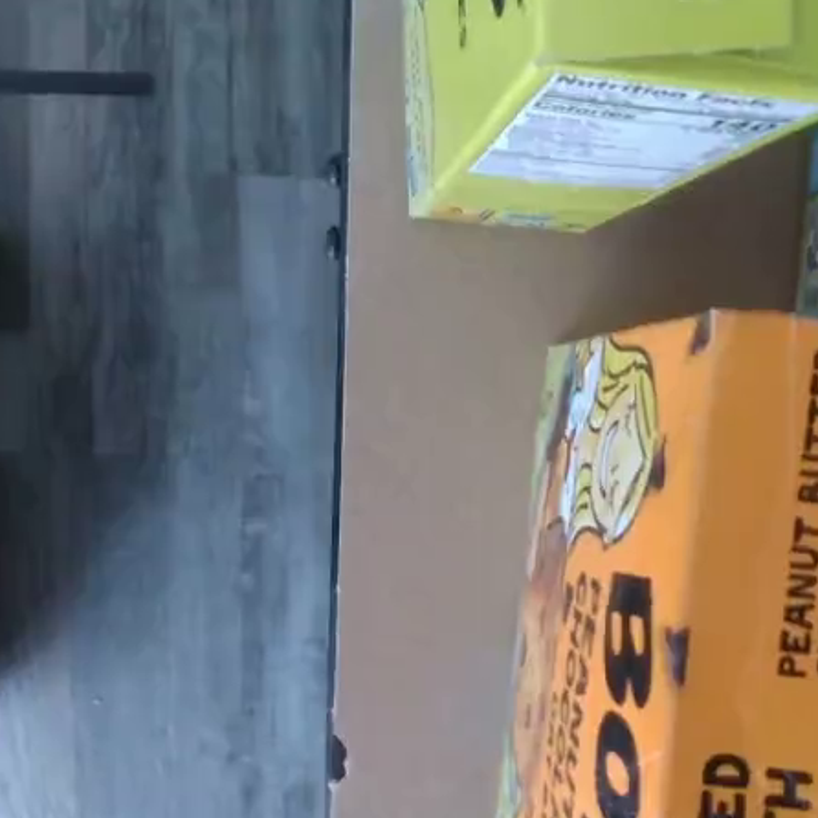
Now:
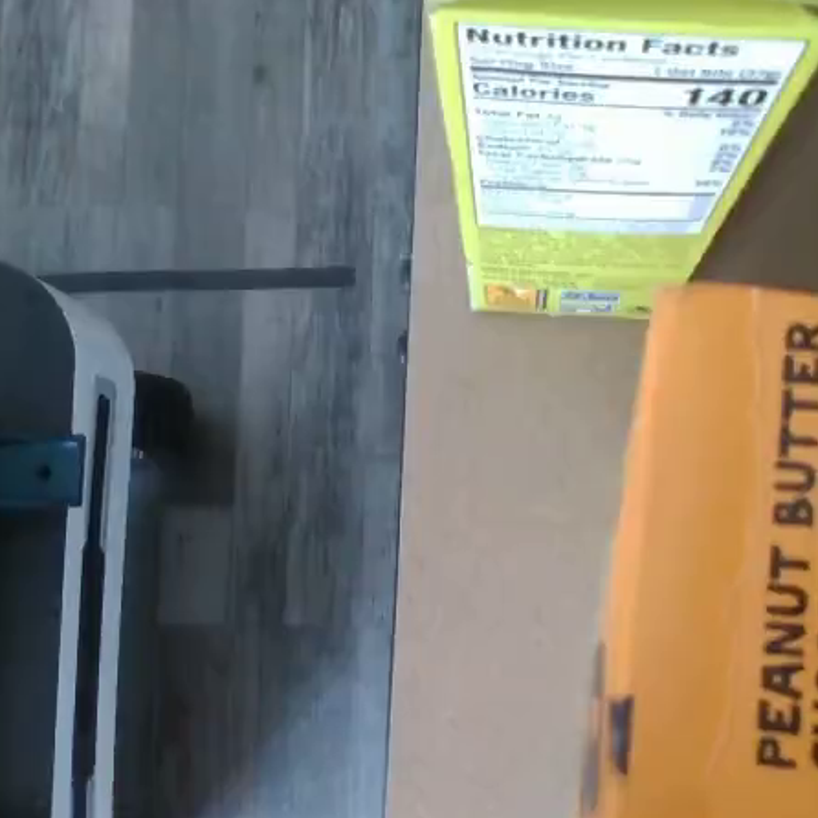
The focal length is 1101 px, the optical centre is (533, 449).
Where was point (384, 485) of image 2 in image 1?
[195, 312]
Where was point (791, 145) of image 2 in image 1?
hidden
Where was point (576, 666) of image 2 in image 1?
[503, 542]
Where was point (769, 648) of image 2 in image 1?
[790, 593]
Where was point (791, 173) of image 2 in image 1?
hidden
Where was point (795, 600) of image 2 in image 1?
[810, 558]
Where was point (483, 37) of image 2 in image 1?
[569, 82]
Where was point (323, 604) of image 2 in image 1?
[135, 433]
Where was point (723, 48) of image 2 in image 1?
[762, 103]
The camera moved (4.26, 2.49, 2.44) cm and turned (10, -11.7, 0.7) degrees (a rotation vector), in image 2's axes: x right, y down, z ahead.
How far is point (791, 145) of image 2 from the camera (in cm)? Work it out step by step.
In image 1: hidden, so can't triangulate
Depth ≈ 27.5 cm
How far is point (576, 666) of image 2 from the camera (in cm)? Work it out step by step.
In image 1: (503, 542)
Lens distortion: small
Without the rotation = (503, 542) rotated by (-10, 11.7, -0.7) degrees = (736, 743)
Disparity in x = 736 - 576 = 160 px
Pixels from centre = 736 - 533 = 203 px
Depth = (focal length * move right - pixels from centre * move ahead) / disparity = (1101 * 4.26 - 203 * 2.44) / 160 = (4690.26 - 495.32) / 160 = 4194.94 / 160 = 26.2 cm
